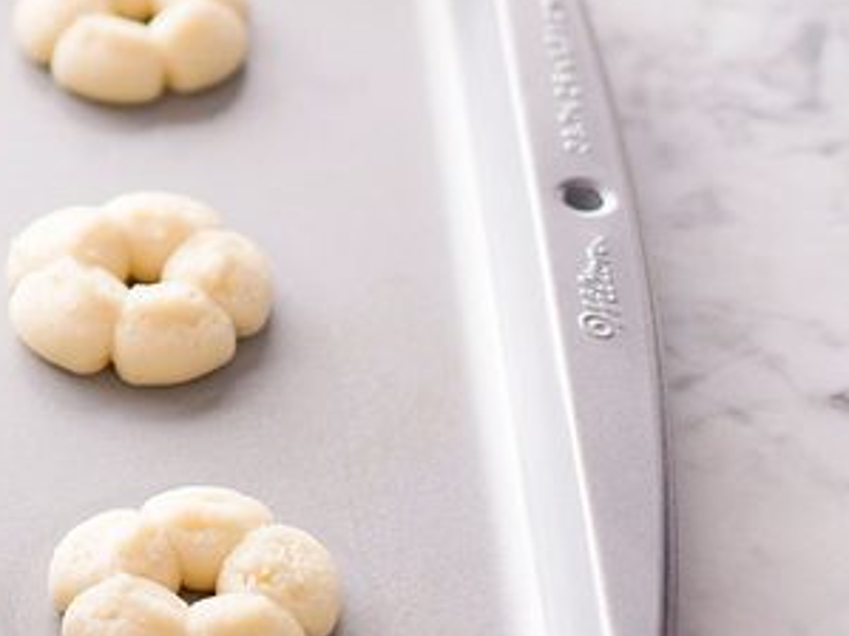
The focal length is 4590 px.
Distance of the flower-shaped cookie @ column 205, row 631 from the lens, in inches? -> 27.0 inches
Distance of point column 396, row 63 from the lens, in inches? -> 32.7 inches
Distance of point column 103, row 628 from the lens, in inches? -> 27.1 inches
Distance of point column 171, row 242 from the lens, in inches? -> 30.5 inches
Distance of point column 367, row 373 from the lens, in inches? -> 29.6 inches
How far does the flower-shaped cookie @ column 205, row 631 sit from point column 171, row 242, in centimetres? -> 10.3 centimetres
